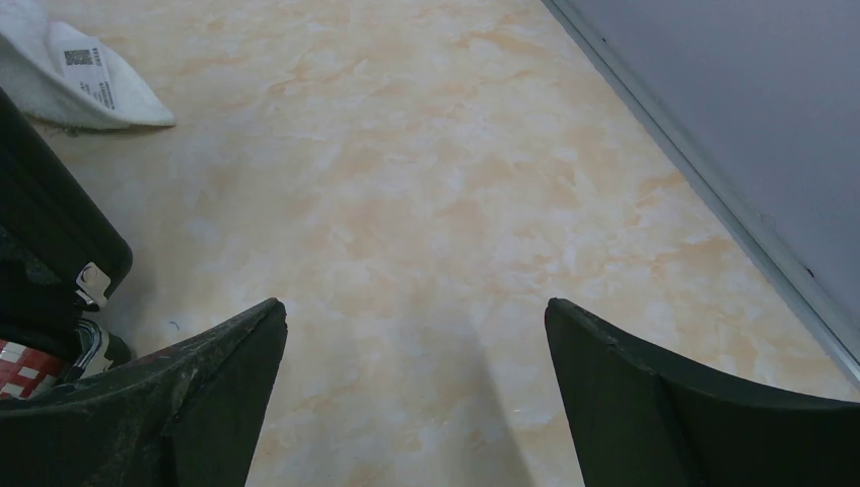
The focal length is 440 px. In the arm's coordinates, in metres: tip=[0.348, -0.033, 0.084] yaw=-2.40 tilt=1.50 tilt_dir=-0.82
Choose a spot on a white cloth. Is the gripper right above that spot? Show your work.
White cloth: at (46, 95)
Spot straight below the gripper: (420, 378)
Error right in the picture ≈ -0.230 m
Error up in the picture ≈ 0.156 m
Picture right, in the arm's axes = (cos(yaw), sin(yaw)) = (cos(-2.40), sin(-2.40)) = (-0.737, -0.675)
Picture up, in the arm's axes = (-sin(yaw), cos(yaw)) = (0.675, -0.737)
Move = error right × picture right + error up × picture up = -0.230 × (-0.737, -0.675) + 0.156 × (0.675, -0.737) = (0.275, 0.040) m
Goal = tip + move = (0.348, -0.033) + (0.275, 0.040) = (0.623, 0.007) m
Distance to move = √(0.275² + 0.040²) = 0.278 m
Lined up (within 0.02 m)? 0.278 ≥ 0.02, so no
